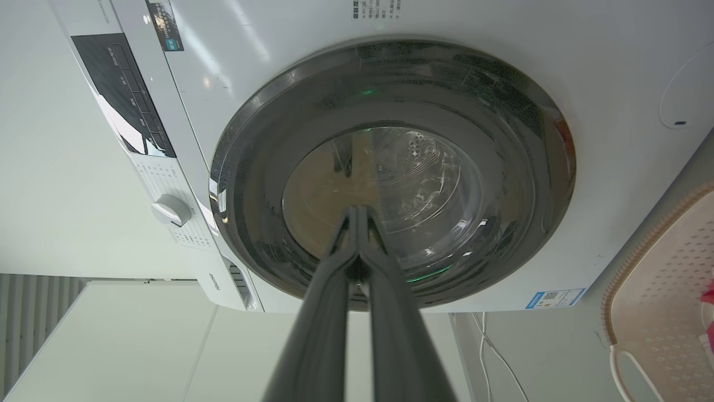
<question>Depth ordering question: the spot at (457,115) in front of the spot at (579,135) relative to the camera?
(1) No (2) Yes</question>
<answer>2</answer>
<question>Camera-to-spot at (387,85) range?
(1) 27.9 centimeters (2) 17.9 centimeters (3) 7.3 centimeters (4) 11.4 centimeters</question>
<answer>1</answer>
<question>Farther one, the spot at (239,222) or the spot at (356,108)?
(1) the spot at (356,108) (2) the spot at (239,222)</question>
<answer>2</answer>
